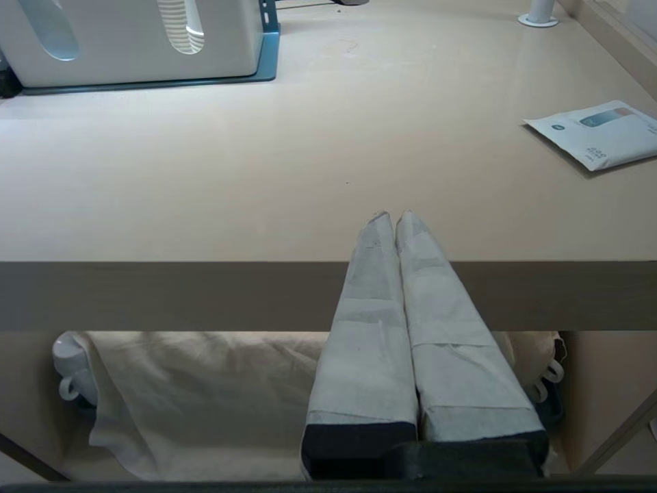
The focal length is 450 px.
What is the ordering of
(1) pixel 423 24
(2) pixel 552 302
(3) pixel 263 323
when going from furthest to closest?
(1) pixel 423 24 > (3) pixel 263 323 > (2) pixel 552 302

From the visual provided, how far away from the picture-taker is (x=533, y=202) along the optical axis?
35.5 centimetres

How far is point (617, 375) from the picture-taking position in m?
0.53

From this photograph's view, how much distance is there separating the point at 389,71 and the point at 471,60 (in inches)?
4.30

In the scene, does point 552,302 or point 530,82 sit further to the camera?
point 530,82

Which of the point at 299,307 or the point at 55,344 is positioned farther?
the point at 55,344

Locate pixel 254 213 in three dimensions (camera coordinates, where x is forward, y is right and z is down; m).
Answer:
(0.365, -0.059, -0.026)

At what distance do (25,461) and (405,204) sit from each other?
2.201 ft

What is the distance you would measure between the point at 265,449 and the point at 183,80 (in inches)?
21.70

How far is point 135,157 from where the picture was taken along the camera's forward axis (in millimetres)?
435

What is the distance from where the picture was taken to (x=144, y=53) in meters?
0.52

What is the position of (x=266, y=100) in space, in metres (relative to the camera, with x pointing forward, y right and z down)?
(0.503, -0.068, -0.162)

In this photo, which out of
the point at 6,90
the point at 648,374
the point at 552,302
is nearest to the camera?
the point at 552,302

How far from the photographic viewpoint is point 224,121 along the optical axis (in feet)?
1.56

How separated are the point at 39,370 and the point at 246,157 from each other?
0.51 m

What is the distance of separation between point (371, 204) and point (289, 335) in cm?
33.9

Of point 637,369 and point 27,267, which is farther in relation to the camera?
point 637,369

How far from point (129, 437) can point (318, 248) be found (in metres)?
0.58

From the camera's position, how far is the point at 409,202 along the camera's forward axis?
0.36 metres

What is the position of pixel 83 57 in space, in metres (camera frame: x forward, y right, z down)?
(0.518, -0.275, -0.213)

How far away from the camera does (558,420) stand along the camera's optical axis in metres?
0.68

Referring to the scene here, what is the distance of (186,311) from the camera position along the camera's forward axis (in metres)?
0.37

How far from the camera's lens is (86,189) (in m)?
0.40
